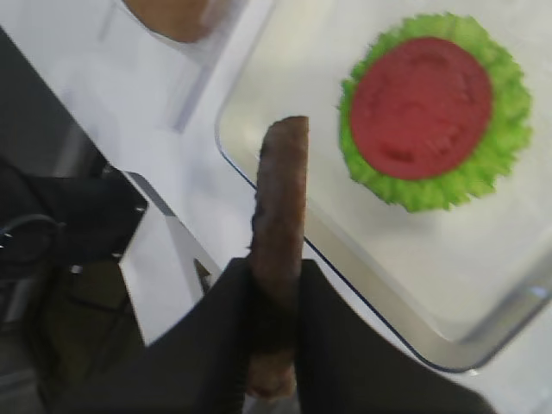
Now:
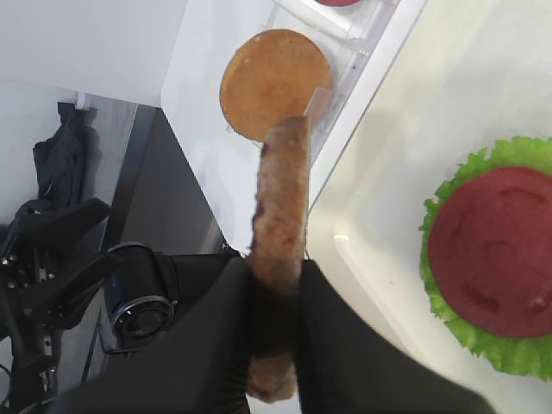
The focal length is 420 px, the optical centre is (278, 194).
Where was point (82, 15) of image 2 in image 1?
out of view
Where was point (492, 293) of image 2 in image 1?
[406, 147]
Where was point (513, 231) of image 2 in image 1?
[422, 93]
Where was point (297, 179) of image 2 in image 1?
moved
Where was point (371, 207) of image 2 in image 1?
[282, 103]
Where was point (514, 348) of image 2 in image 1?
[422, 190]
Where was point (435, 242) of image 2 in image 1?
[355, 115]
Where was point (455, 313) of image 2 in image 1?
[375, 172]
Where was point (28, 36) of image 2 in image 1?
out of view
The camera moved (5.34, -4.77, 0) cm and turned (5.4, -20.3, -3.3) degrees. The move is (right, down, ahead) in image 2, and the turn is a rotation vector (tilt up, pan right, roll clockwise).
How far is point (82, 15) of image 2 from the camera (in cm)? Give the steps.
Match in image 1: out of view, so can't triangulate
Depth by eye ≈ 64.0 cm
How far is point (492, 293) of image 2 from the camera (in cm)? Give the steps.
Match in image 1: (406, 147)
Lens distortion: small
With the camera's turn undone = (406, 147) rotated by (-5.4, 20.3, 3.3) degrees = (598, 196)
Shift in x = 598 - 492 = 106 px
Pixels from centre = 598 - 278 = 320 px
Depth = (focal length * move right - pixels from centre * move ahead) / shift = (420 * 5.34 - 320 * 0) / 106 = (2242.8 - 0) / 106 = 2242.8 / 106 = 21.2 cm
